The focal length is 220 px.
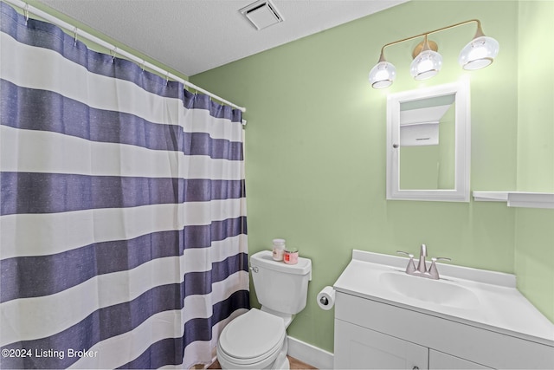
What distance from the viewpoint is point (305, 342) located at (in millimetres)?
1597

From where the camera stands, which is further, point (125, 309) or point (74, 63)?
point (125, 309)

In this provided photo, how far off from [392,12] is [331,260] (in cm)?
160

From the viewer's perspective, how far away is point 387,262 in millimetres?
1293

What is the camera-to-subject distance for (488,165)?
1084mm

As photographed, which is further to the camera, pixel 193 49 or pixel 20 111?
pixel 193 49

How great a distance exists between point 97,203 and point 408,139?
65.7 inches

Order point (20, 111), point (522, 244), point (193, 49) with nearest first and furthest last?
point (20, 111)
point (522, 244)
point (193, 49)

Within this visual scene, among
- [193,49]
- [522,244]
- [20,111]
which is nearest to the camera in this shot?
[20,111]

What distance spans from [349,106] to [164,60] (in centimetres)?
163

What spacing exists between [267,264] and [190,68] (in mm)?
1888

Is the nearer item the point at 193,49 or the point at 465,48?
the point at 465,48

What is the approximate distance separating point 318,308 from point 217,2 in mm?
2096

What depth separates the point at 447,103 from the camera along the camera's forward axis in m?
1.16

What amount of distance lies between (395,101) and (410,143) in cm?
26

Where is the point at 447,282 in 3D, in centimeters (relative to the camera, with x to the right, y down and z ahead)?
(87, 49, 110)

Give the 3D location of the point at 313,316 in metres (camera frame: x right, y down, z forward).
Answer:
(0.27, 0.96, 1.57)

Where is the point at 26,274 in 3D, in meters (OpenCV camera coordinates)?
(-0.95, 0.34, 0.82)

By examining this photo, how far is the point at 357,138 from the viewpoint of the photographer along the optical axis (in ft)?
4.59

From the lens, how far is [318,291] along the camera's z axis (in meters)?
1.55

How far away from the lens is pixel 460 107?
112cm

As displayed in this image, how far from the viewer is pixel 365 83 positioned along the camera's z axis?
1.37 m

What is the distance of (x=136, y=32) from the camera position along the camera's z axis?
5.05 feet
